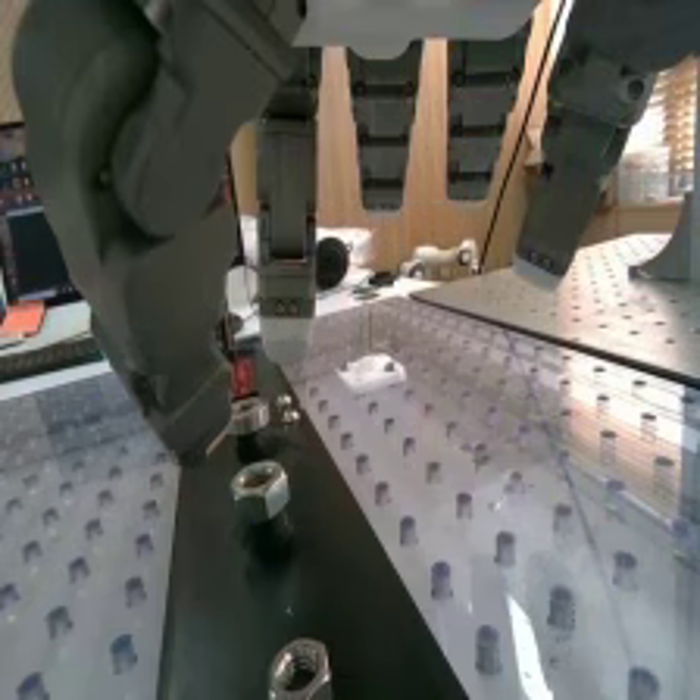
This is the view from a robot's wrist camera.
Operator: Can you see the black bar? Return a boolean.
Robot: True
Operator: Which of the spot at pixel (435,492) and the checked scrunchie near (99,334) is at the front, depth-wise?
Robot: Not in the image.
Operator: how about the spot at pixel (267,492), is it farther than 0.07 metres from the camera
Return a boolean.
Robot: True
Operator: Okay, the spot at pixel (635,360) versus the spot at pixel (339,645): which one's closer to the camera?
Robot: The spot at pixel (339,645).
